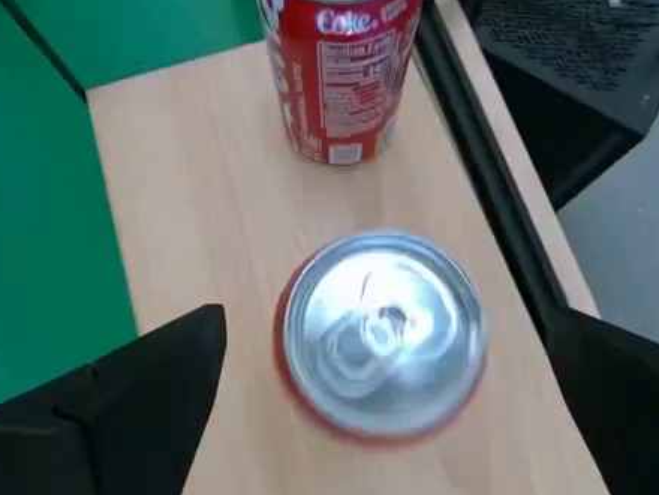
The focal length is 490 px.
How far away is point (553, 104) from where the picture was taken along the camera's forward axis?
705mm

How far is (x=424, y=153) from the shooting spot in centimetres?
28.3

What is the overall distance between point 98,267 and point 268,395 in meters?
0.149

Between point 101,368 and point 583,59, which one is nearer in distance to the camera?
point 101,368

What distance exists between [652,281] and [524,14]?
0.800 metres

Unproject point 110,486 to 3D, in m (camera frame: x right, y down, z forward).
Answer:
(-0.029, 0.031, 0.064)

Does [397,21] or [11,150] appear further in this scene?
[11,150]

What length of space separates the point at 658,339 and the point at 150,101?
1.251m

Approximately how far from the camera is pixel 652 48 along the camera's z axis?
0.686m

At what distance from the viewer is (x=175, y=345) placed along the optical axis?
83 mm

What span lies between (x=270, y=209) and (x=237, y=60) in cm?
10.3

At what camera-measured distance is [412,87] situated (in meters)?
0.298

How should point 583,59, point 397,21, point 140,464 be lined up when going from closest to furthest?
1. point 140,464
2. point 397,21
3. point 583,59

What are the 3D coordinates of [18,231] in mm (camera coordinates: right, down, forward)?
(-204, -10, 322)

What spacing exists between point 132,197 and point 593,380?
255mm

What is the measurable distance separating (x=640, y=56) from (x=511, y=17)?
0.193 metres

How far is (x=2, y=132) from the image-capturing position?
1.129 ft

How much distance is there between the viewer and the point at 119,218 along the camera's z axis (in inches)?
10.82

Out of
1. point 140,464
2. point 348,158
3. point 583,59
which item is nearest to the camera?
point 140,464

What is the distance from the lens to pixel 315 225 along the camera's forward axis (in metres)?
0.270

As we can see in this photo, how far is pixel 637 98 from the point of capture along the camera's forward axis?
2.179 ft

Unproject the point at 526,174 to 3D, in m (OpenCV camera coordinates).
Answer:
(0.136, -0.050, 0.329)

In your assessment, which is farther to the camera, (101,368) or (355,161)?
(355,161)
